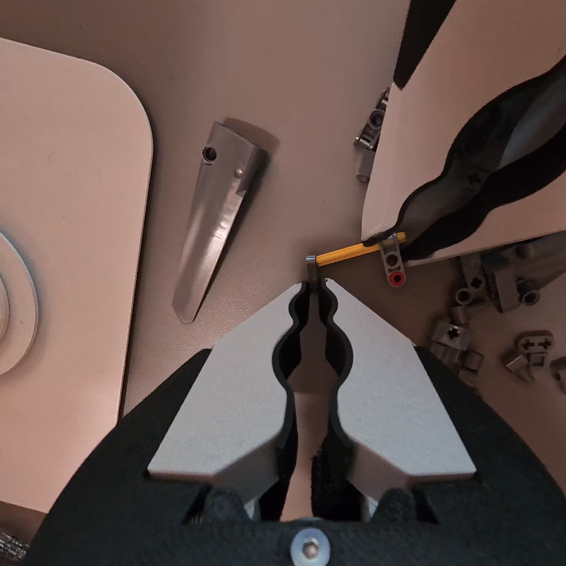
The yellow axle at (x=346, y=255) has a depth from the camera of 0.145 m.
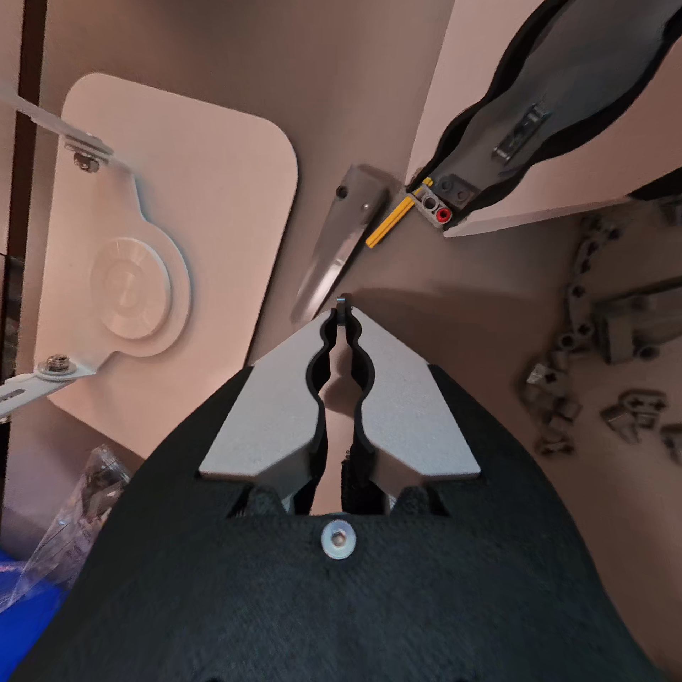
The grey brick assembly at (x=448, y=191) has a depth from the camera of 0.129 m.
